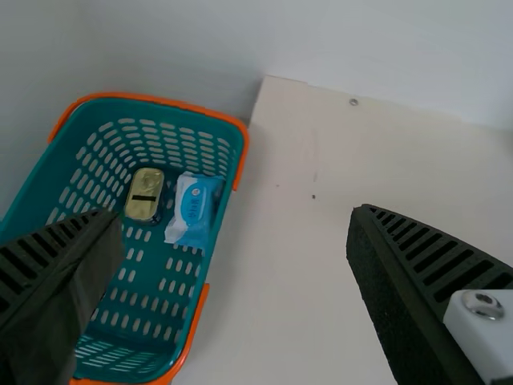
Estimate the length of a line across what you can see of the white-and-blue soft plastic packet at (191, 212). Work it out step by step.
Physical size ≈ 13.4 cm
Opposite edges: (183, 246), (201, 175)
Size in the image = √((201 − 183)² + (246 − 175)²) = 73 px
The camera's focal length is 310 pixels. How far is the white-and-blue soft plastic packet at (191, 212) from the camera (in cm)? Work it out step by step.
Distance from the camera = focal length × physical size ÷ size in the image = 310 × 13.4 ÷ 73 = 56.9 cm
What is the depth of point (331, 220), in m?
0.463
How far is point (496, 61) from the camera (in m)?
0.454
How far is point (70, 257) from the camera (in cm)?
8.6
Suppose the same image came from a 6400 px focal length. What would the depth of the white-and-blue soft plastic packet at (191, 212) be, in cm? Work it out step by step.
Distance from the camera = focal length × physical size ÷ size in the image = 6400 × 13.4 ÷ 73 = 1174.8 cm
